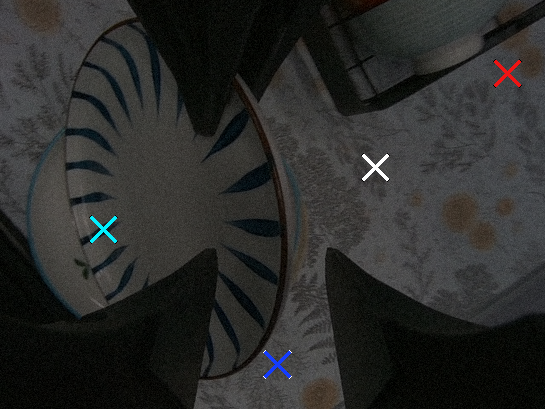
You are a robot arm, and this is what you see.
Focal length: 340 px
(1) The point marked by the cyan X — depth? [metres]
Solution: around 0.250 metres
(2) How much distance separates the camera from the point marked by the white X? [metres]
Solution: around 0.315 metres
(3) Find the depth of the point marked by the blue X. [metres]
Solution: around 0.335 metres
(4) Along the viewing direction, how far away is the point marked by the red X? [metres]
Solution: around 0.321 metres
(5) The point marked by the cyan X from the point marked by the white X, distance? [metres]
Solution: around 0.240 metres
